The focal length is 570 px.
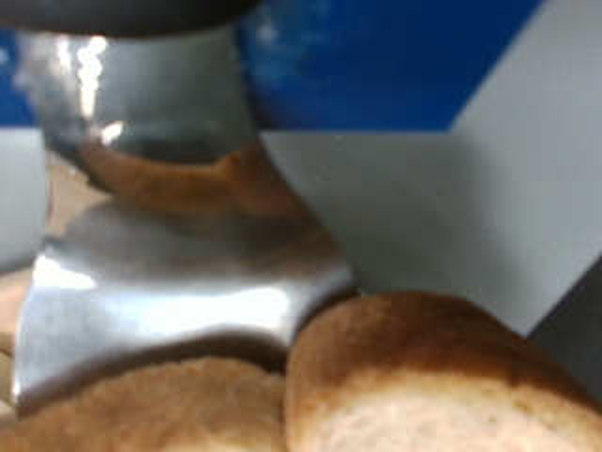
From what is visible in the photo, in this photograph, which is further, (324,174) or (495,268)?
(495,268)

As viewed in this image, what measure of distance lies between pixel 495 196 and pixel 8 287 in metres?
0.124

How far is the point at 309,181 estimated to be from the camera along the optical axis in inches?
5.81

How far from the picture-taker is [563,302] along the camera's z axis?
179mm

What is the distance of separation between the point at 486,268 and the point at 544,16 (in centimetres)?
6.9

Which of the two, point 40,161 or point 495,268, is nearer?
point 40,161

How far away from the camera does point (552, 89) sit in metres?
0.152

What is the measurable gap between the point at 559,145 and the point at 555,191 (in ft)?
0.043

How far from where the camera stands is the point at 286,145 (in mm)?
143

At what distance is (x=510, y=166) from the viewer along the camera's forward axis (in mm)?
157

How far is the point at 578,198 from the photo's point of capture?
0.544ft

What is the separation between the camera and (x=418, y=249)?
0.528 ft

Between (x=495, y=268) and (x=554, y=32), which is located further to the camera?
(x=495, y=268)

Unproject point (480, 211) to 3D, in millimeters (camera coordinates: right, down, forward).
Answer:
(47, -3, 160)

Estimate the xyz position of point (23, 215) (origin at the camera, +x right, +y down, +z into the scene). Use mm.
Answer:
(-68, -2, 137)

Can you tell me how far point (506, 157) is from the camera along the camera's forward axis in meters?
0.155

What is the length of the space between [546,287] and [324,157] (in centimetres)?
8.1

